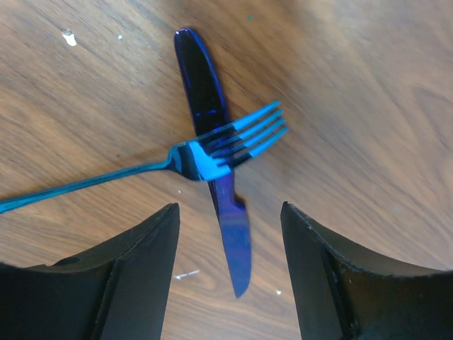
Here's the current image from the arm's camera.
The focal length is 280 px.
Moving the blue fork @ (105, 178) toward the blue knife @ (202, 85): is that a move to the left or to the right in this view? right
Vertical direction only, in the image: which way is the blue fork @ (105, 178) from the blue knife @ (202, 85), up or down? down
